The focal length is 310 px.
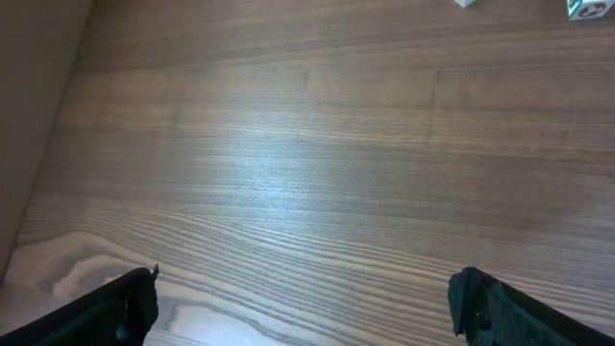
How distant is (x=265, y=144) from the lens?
421 mm

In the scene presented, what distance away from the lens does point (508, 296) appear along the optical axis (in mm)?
74

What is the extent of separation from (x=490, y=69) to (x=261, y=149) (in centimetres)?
29.6

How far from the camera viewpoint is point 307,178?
1.294 feet

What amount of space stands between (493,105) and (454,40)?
96 mm

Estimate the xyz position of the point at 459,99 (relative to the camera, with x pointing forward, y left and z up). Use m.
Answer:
(0.365, -0.178, 0.088)

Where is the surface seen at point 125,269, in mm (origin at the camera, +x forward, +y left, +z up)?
(439, 260, -136)

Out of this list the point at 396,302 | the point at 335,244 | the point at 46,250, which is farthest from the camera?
the point at 46,250

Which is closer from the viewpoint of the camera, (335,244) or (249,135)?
(335,244)

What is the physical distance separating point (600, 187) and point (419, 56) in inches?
9.33

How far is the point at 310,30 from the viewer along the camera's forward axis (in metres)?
0.443

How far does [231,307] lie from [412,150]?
0.292m

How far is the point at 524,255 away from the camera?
12.35 inches

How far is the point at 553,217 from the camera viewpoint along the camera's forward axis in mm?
314

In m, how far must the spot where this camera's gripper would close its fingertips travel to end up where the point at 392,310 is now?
0.281

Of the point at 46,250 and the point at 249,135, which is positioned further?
the point at 46,250

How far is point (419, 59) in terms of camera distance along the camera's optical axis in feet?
1.279

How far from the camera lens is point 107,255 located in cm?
45.3

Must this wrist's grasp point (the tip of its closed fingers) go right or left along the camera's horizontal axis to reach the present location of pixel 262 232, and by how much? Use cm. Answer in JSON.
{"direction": "left", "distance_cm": 5.7}

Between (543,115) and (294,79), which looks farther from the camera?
(294,79)

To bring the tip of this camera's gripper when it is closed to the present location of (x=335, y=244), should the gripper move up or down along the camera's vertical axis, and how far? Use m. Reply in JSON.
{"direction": "down", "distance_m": 0.049}

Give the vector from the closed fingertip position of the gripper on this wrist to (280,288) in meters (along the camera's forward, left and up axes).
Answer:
(0.278, 0.033, -0.104)

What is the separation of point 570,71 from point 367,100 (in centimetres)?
22.1

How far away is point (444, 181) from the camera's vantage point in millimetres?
350

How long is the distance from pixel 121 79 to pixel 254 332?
458 mm

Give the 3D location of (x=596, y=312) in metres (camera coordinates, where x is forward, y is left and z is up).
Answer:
(0.289, -0.268, -0.130)

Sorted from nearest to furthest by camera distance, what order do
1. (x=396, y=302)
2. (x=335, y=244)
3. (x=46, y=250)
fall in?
(x=396, y=302), (x=335, y=244), (x=46, y=250)
